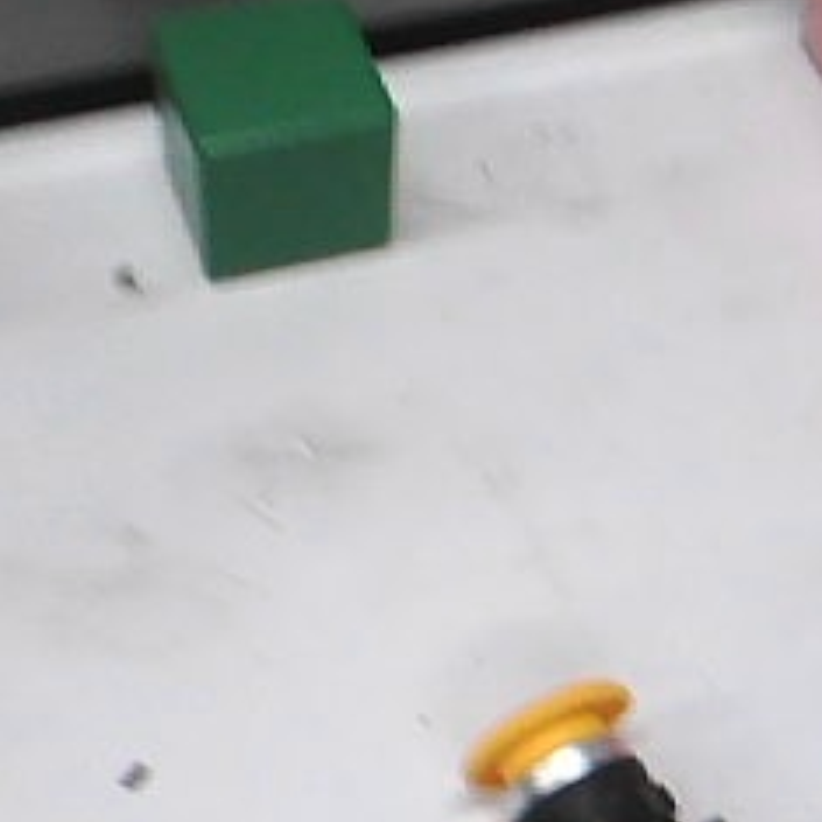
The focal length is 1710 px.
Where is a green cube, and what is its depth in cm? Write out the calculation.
Position in the image: (267, 85)
Endpoints: (254, 1), (306, 261)
Size in pixels = √((306 − 254)² + (261 − 1)²) = 265 px
Physical size ≈ 6.3 cm
Depth = focal length × physical size / size in pixels = 1710 × 6.3 / 265 = 40.7 cm
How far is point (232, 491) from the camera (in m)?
0.397
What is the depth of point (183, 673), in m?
0.370
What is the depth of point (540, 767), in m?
0.337
